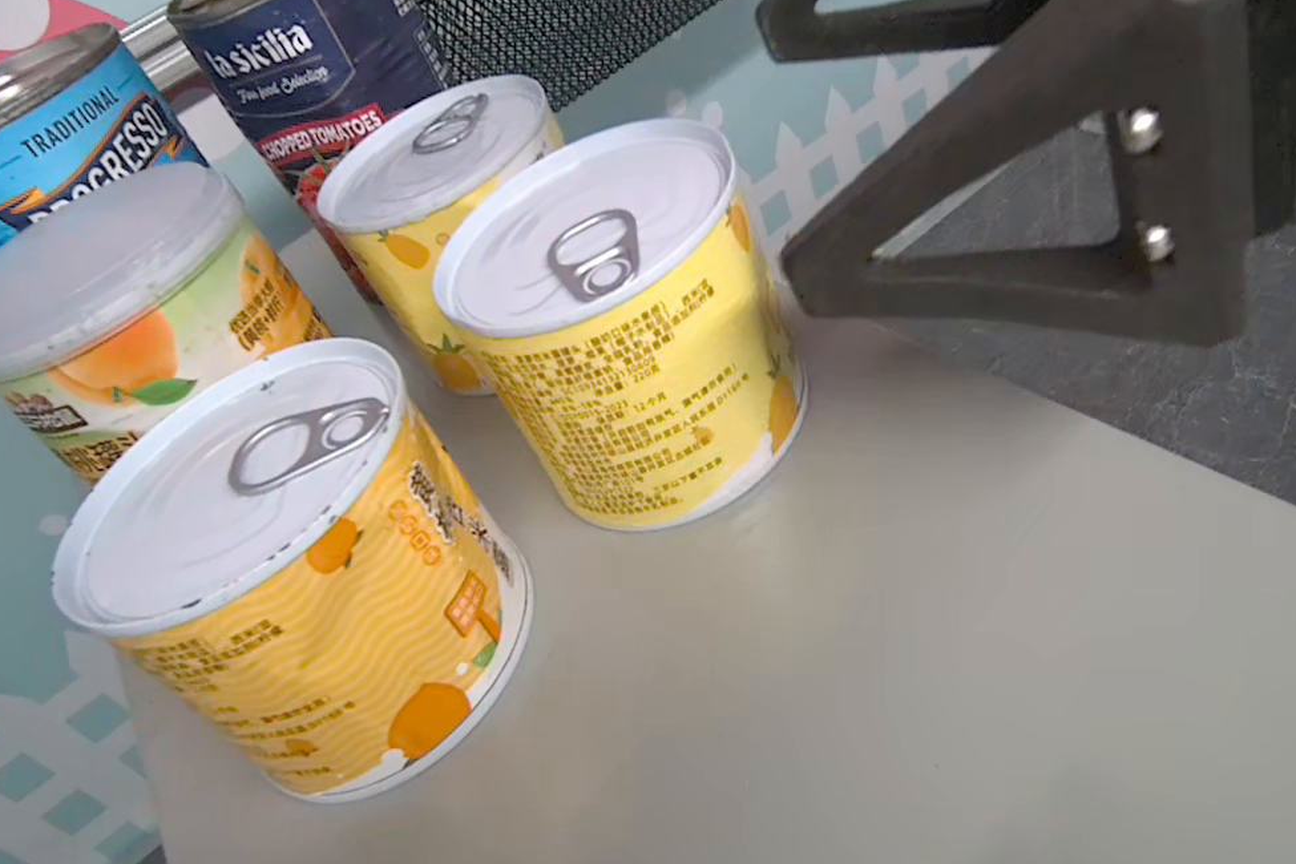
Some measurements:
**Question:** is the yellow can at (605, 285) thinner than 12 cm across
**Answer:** Yes.

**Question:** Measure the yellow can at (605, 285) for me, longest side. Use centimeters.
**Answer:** I'd put the yellow can at (605, 285) at 9.4 cm.

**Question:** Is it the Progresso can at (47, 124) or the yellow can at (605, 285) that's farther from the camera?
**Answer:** The Progresso can is more distant.

